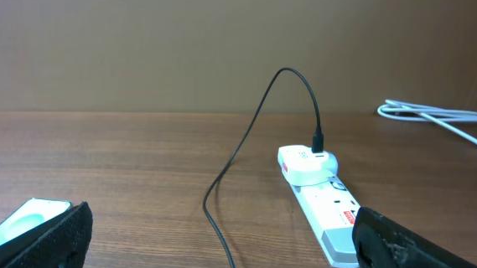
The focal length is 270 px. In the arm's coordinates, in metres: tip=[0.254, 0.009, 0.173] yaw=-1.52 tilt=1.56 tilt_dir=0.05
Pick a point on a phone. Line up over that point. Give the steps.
Phone: pixel (38, 211)
Spot straight below the gripper: below the picture
Error right in the picture ~ -0.244 m
Error up in the picture ~ 0.194 m
Picture right, in the arm's axes = (cos(yaw), sin(yaw)) = (cos(-1.52), sin(-1.52)) = (0.051, -0.999)
Picture up, in the arm's axes = (-sin(yaw), cos(yaw)) = (0.999, 0.051)
Move = error right * picture right + error up * picture up = -0.244 * (0.051, -0.999) + 0.194 * (0.999, 0.051) = (0.181, 0.254) m
Goal = tip + move = (0.254, 0.009) + (0.181, 0.254) = (0.435, 0.263) m
Distance to move = sqrt(0.181**2 + 0.254**2) = 0.312 m
Already lined up (within 0.02 m)? 0.312 >= 0.02, so no
